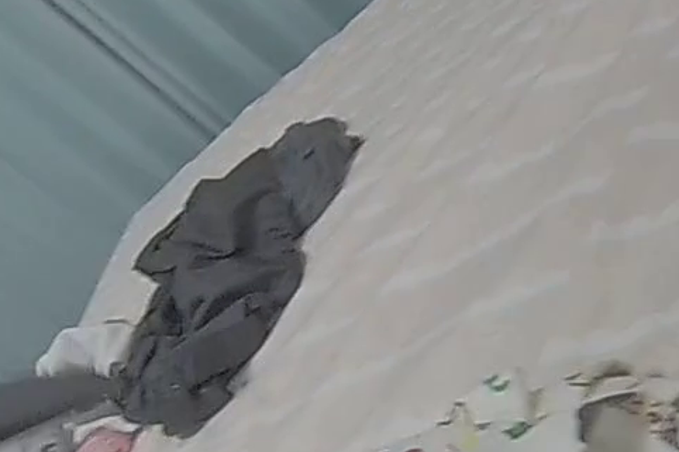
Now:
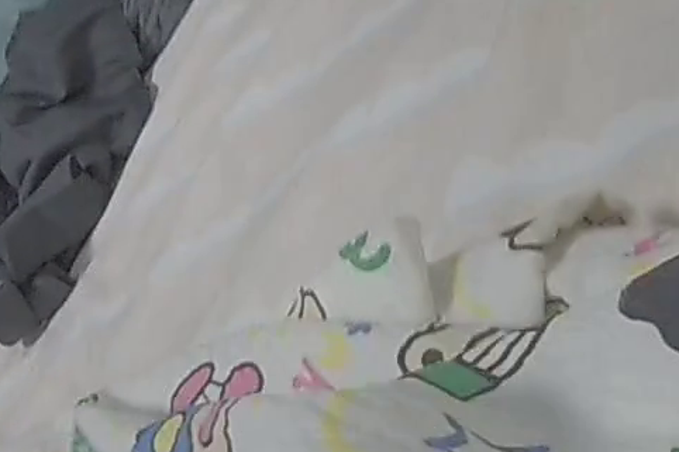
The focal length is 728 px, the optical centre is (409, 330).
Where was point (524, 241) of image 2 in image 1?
[577, 382]
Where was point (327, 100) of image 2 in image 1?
[460, 289]
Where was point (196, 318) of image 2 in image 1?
[356, 423]
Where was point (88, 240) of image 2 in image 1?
[249, 362]
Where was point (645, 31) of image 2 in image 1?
[656, 273]
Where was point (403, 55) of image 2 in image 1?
[514, 268]
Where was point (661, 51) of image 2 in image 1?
[663, 286]
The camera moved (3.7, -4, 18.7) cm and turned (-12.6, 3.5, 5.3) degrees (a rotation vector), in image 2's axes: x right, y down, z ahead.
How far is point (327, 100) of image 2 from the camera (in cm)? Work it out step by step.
Match in image 1: (460, 289)
Lens distortion: small
Corrected for the turn = (460, 289) rotated by (12.6, -3.5, -5.3) degrees = (405, 121)
Parallax in x = 405 − 327 = 78 px
Pixels from centre = 405 − 409 = -4 px
Depth = (focal length × move right − pixels from centre × move ahead) / parallax = (728 × 3.7 − (-4) × 18.7) / 78 = (2693.6 − (-74.8)) / 78 = 2768.4 / 78 = 35.5 cm
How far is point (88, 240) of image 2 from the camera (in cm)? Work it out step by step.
Match in image 1: (249, 362)
Lens distortion: too large to triangulate
Estimated depth ≈ 55.5 cm
